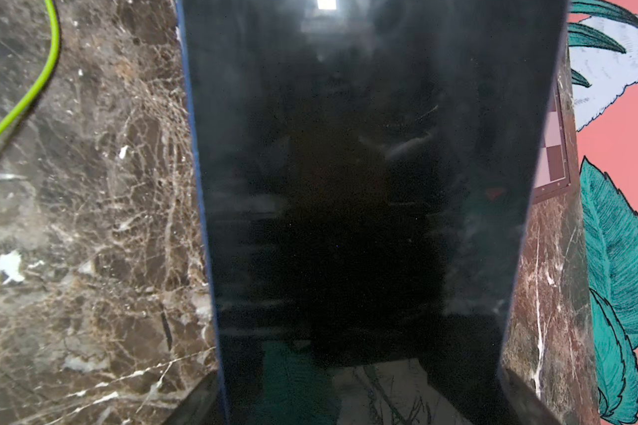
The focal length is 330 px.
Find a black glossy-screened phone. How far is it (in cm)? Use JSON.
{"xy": [370, 25], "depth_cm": 6.3}
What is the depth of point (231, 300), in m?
0.078
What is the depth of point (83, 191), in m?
0.145
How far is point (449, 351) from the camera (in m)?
0.084
